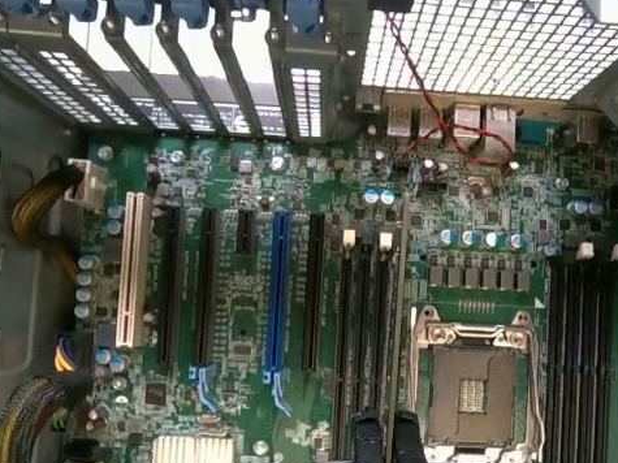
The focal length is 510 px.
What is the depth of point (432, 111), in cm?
28.8
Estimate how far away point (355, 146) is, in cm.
30.4
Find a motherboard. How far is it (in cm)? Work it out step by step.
Pixel: (276, 289)
Edges: (77, 329), (551, 310)
Apparent span = √((551 - 77)² + (329 - 310)²) = 474 px
Physical span ≈ 27.6 cm
Distance from the camera = focal length · physical span / apparent span = 510 · 27.6 / 474 = 29.7 cm
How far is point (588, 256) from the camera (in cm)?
29.0
